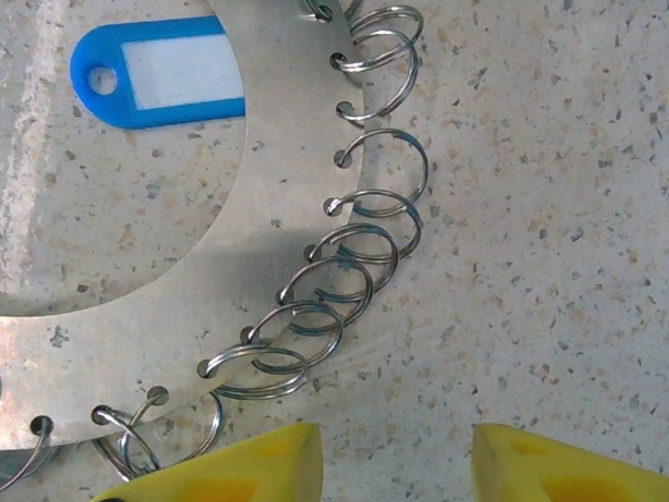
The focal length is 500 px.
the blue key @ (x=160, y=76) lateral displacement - 5.3 centimetres left.
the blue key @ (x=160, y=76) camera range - 11.1 centimetres.
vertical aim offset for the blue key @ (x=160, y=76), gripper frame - 6.1 centimetres up.
